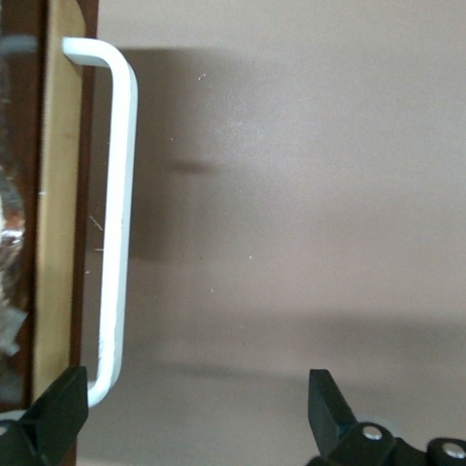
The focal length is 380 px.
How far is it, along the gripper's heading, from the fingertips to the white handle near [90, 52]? About 9 mm, forward only.
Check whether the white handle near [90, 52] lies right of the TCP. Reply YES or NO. NO
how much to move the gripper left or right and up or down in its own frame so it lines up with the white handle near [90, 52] Shift 46 mm to the left and 141 mm up.
